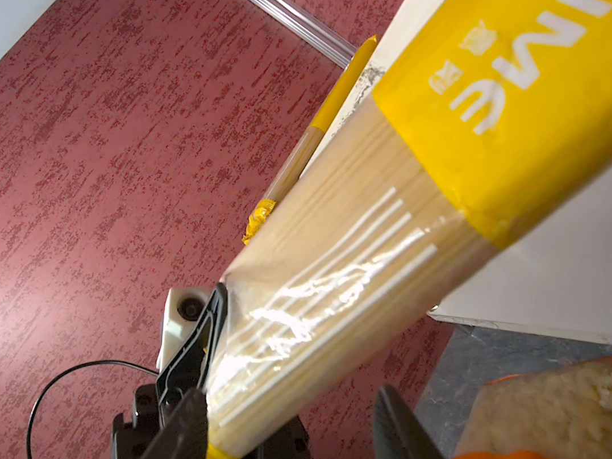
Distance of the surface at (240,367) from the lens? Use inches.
~5.9 in

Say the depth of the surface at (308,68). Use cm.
~75.5 cm

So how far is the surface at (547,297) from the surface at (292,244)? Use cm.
~39.6 cm

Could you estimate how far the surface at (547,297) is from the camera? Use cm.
~42.7 cm

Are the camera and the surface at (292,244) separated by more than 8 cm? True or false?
True

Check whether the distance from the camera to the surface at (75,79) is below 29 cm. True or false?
False

